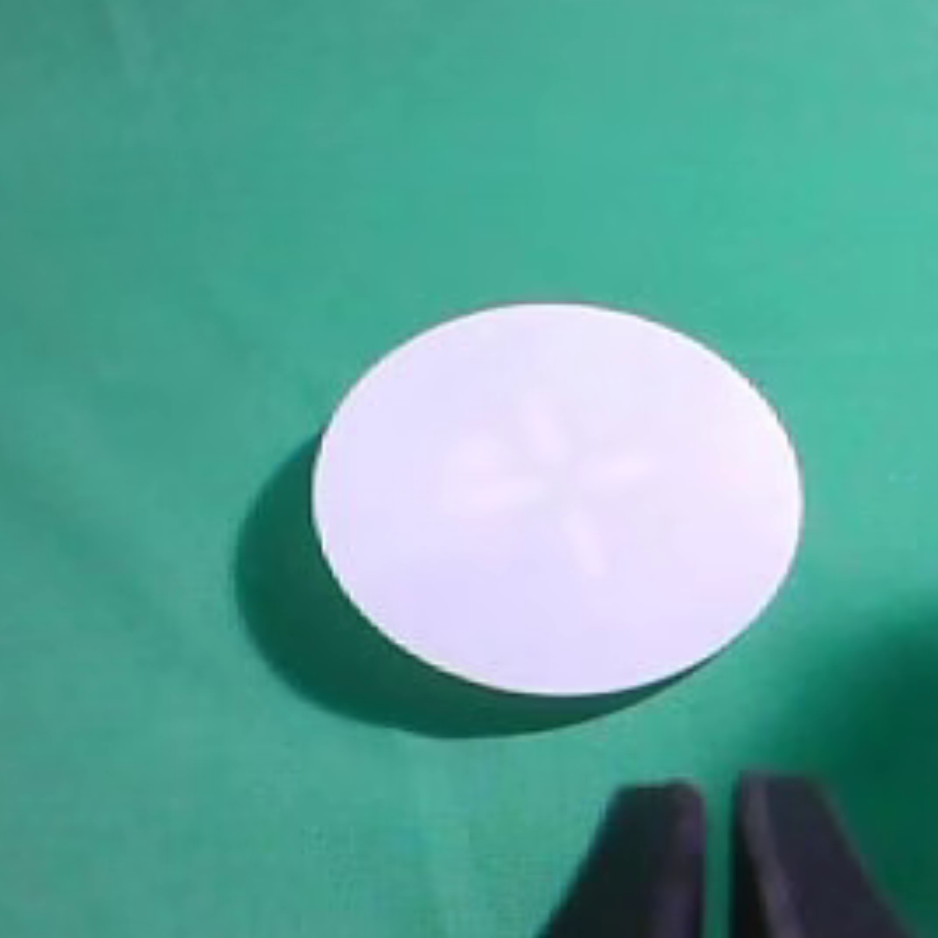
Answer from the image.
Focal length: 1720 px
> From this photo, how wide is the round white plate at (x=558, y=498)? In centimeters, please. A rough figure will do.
12 centimeters
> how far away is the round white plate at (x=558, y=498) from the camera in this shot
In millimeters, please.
420 millimeters
